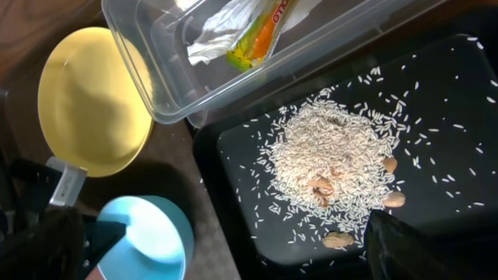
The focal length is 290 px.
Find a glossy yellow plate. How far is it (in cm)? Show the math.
Location: (94, 117)
Edge pixels: (59, 45), (118, 171)
Size in pixels = √((118 − 59)² + (171 − 45)²) = 139 px
Real size ≈ 18.1 cm
Depth = focal length × real size ÷ size in pixels = 290 × 18.1 ÷ 139 = 37.8 cm
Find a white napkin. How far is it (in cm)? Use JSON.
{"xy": [226, 24], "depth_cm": 28.4}
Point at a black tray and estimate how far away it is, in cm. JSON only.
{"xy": [226, 140], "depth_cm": 31.1}
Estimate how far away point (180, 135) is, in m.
0.330
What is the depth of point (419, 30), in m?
0.241
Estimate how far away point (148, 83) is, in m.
0.236
